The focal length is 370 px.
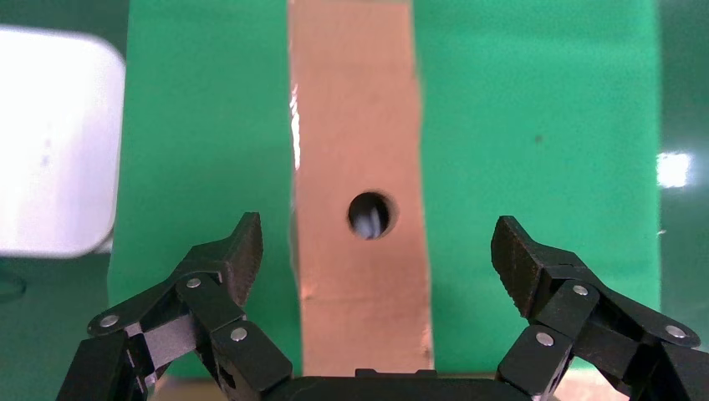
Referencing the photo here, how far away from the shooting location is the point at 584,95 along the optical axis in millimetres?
429

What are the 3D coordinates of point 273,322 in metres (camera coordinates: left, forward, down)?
(0.087, 0.382, 0.124)

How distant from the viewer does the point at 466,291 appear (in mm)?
412

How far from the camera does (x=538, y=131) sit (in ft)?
1.398

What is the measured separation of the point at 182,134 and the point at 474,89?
13.21 inches

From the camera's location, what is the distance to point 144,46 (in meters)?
0.401

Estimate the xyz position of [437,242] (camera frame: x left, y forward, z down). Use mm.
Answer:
(-92, 416, 43)

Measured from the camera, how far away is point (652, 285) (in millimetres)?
418

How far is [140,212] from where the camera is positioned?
38.7cm

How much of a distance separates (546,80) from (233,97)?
0.363 metres

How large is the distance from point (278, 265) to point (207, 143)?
15.3 cm

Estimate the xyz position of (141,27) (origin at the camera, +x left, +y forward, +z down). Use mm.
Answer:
(240, 403, -198)

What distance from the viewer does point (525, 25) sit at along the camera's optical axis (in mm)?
439

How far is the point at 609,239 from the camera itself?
16.55 inches

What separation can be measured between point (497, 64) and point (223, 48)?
318 millimetres

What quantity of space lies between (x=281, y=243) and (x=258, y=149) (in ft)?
0.347

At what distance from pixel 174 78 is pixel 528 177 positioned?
0.416 meters

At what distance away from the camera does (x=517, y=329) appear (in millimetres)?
410
